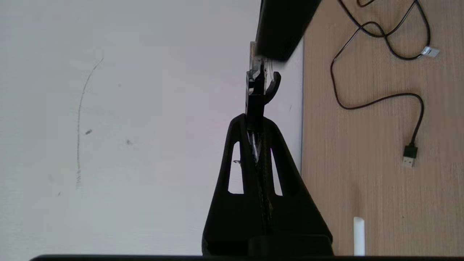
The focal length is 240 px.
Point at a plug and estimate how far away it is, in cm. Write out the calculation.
Location: (410, 154)
Edges: (406, 166), (412, 143)
Span in the image = √((412 − 406)² + (166 − 143)²) = 24 px
Real span ≈ 3.4 cm
Distance from the camera = focal length × real span ÷ span in the image = 240 × 3.4 ÷ 24 = 34.0 cm
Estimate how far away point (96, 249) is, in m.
0.29
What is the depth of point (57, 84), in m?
0.28
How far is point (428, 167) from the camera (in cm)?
31.8
